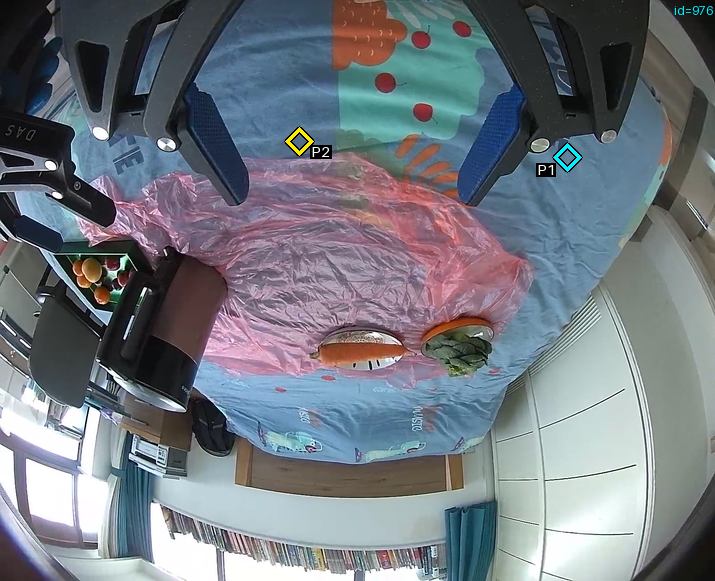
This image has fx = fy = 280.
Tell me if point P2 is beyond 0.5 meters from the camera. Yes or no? No.
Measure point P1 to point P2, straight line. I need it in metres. 0.338 meters.
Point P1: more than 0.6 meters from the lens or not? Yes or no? No.
